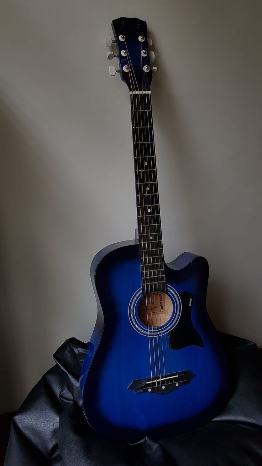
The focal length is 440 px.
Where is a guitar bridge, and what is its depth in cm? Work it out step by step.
Pixel: (161, 382)
Edges: (128, 389), (195, 376)
Apparent span = sqrt((195 - 128)**2 + (389 - 376)**2) = 68 px
True span ~ 15.4 cm
Distance = focal length * true span / apparent span = 440 * 15.4 / 68 = 99.6 cm
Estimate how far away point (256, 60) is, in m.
1.187
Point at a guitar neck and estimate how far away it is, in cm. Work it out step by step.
Pixel: (147, 194)
Edges: (140, 92), (154, 292)
Apparent span = sqrt((154 - 140)**2 + (292 - 92)**2) = 200 px
True span ~ 45.4 cm
Distance = focal length * true span / apparent span = 440 * 45.4 / 200 = 99.9 cm
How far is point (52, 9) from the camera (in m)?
0.997
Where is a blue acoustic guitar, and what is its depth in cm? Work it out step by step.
Pixel: (148, 301)
Edges: (132, 21), (158, 435)
Apparent span = sqrt((158 - 132)**2 + (435 - 21)**2) = 415 px
True span ~ 93.7 cm
Distance = focal length * true span / apparent span = 440 * 93.7 / 415 = 99.3 cm
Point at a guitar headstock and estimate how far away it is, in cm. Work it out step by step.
Pixel: (131, 53)
Edges: (125, 17), (140, 91)
Apparent span = sqrt((140 - 125)**2 + (91 - 17)**2) = 76 px
True span ~ 17.2 cm
Distance = focal length * true span / apparent span = 440 * 17.2 / 76 = 99.6 cm
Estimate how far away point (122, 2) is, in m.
1.040
